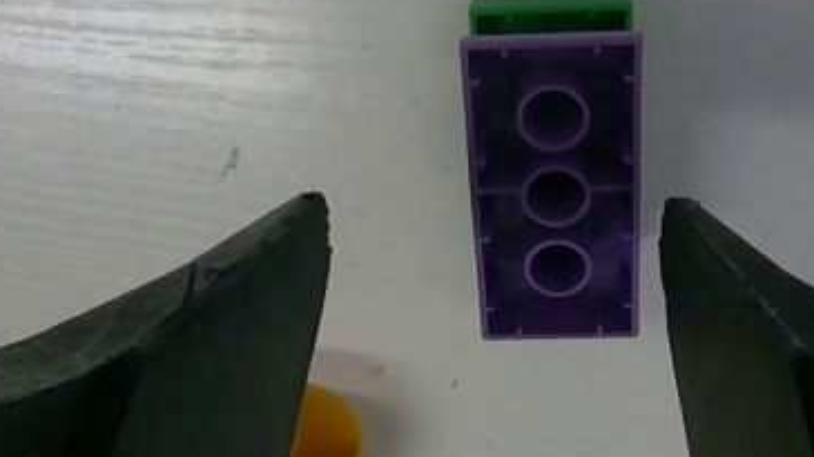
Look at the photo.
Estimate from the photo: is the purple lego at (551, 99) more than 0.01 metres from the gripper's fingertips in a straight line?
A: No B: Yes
B
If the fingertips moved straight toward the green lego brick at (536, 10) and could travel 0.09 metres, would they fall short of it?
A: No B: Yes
A
